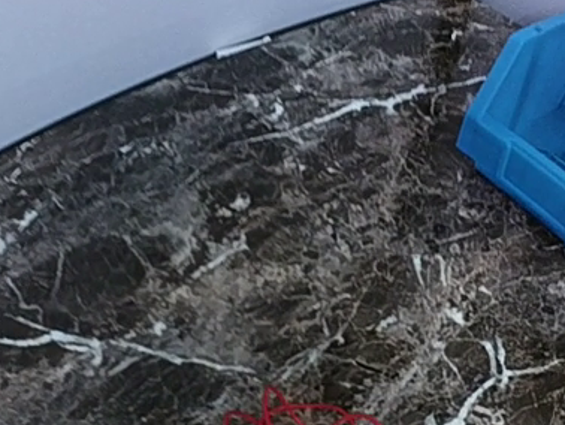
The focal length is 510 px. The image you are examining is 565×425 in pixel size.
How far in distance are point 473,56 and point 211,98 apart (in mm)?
280

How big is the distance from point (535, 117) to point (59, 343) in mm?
421

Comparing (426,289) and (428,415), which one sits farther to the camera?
(426,289)

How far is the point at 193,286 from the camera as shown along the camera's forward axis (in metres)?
0.31

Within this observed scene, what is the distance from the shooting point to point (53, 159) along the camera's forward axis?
1.269 ft

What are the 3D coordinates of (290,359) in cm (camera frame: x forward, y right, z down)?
(28.4, 0.5, 8.3)

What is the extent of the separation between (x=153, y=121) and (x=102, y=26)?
10.4cm

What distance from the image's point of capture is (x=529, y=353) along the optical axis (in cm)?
28.9

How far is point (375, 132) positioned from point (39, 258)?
0.905 ft

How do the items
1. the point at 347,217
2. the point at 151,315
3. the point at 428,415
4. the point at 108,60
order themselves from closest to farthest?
the point at 428,415 < the point at 151,315 < the point at 347,217 < the point at 108,60

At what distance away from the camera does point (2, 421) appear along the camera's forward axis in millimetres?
248

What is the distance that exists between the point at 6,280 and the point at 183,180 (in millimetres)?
146

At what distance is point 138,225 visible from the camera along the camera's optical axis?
344 mm

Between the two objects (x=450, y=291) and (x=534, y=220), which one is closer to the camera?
(x=450, y=291)

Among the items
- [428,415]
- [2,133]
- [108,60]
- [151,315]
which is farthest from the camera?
[108,60]

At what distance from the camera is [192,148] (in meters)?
0.40

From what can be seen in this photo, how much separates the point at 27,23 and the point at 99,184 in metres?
0.16

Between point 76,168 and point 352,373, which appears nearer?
point 352,373

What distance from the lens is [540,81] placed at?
378 millimetres

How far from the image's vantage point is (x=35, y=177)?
375 millimetres

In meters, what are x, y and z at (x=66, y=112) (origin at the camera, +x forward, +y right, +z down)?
(0.449, -0.201, -0.097)

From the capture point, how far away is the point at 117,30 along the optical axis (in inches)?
16.97

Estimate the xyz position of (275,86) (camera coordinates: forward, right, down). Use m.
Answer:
(0.452, -0.005, -0.113)
